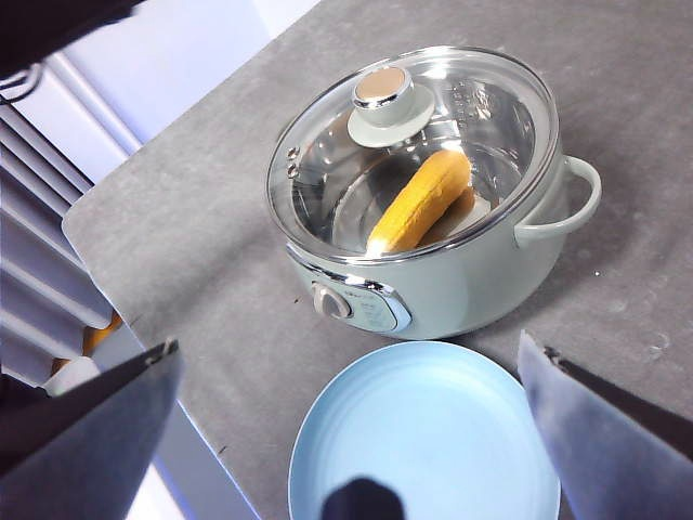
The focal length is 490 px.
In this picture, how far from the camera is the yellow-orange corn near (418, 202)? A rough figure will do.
42 cm

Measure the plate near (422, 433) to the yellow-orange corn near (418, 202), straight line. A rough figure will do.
19 cm

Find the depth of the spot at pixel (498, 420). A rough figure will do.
37 cm

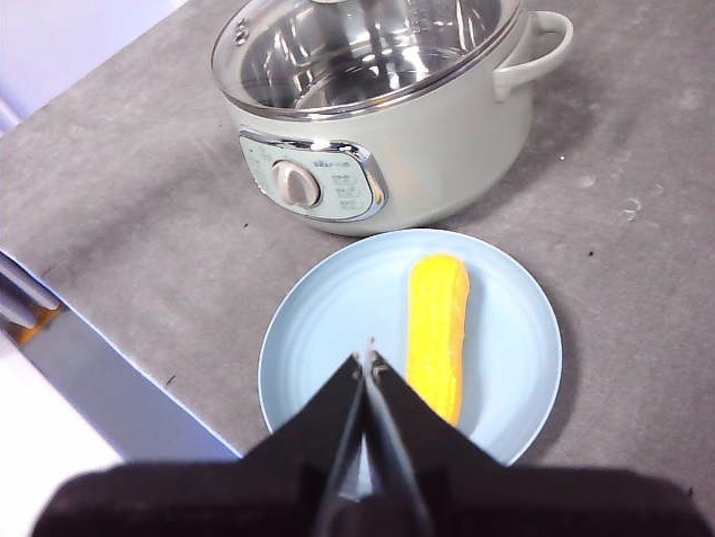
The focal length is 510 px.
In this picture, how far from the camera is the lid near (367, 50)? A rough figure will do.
48 cm

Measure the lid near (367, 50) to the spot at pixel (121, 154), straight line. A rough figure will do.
33 cm

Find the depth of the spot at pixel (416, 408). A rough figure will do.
10 cm

